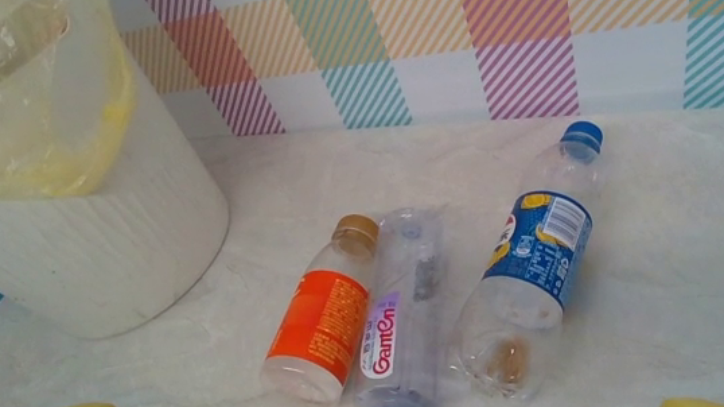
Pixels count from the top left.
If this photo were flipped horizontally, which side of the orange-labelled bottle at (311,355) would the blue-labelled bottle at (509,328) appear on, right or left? Left.
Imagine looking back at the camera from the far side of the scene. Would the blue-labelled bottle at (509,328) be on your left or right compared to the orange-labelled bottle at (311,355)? Left.
